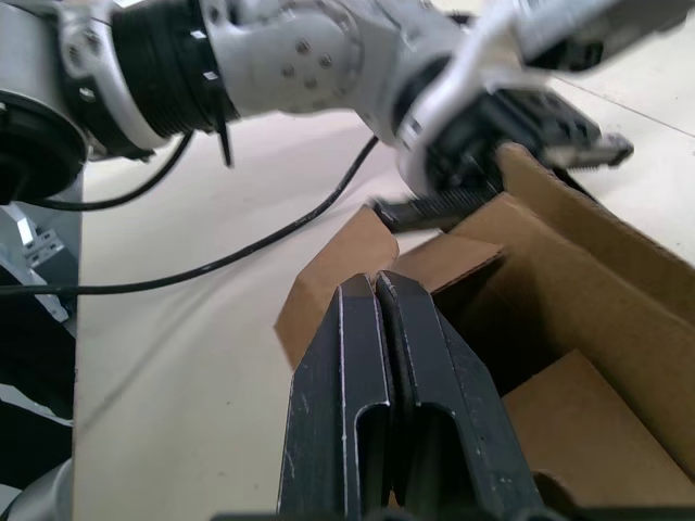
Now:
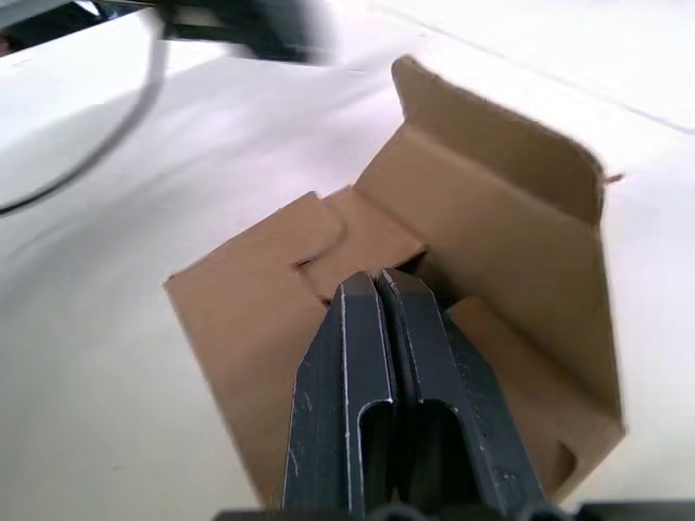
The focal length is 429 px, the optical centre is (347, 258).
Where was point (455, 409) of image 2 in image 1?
on the gripper
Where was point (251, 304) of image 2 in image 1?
hidden
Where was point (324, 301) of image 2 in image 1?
hidden
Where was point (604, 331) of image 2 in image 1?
on the gripper
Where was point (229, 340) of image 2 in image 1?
hidden
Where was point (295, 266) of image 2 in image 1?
hidden
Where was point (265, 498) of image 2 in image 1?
on the gripper
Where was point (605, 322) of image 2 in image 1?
on the gripper
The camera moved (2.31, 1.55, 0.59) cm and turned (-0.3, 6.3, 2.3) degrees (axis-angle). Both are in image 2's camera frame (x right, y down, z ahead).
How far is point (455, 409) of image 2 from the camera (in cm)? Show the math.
In image 1: it moves with the camera, so can't triangulate
Depth by eye ~ 5.9 cm
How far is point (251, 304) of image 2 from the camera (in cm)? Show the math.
In image 1: hidden, so can't triangulate
Depth by eye ~ 11.3 cm
